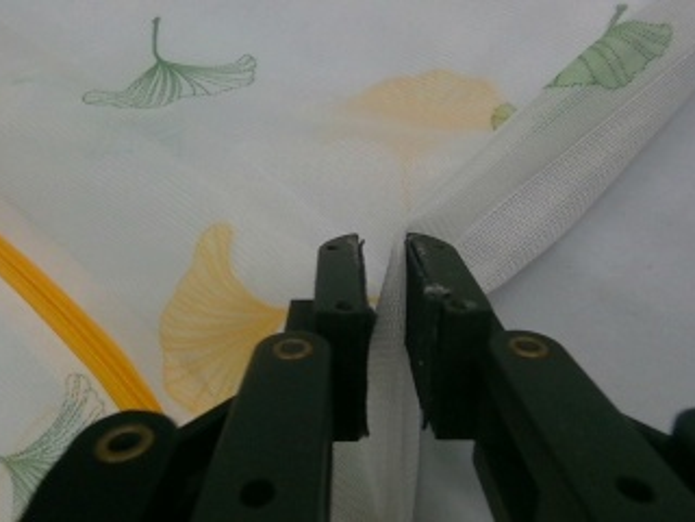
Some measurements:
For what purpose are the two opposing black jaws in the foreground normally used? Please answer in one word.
Gripping

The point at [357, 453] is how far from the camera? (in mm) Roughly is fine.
That's 97 millimetres.

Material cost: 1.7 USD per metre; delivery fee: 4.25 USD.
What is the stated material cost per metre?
The stated material cost is 1.7 USD per metre.

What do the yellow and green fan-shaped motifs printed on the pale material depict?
The motifs depict ginkgo leaves.

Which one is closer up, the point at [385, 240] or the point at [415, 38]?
The point at [385, 240] is the nearer one.

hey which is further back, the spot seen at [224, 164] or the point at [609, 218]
The spot seen at [224, 164] is deeper.

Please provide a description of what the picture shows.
Two black gripper jaws are positioned on either side of a fold in a sheer white fabric printed with yellow and green leaves, with a yellow band visible at the left.

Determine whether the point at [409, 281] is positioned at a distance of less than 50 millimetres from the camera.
No

